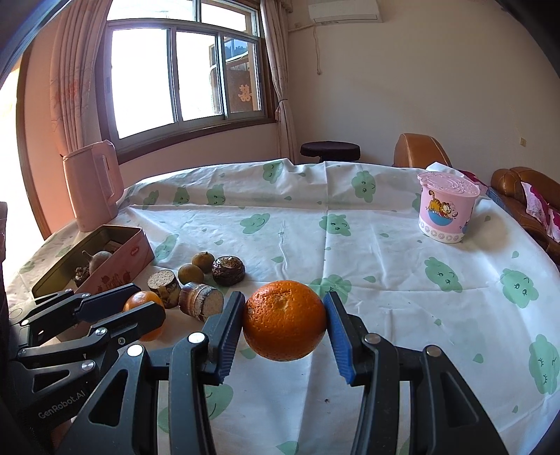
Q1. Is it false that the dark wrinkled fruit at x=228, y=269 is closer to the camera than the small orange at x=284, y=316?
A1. yes

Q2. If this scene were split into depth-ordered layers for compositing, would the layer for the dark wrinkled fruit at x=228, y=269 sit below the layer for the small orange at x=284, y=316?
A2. yes

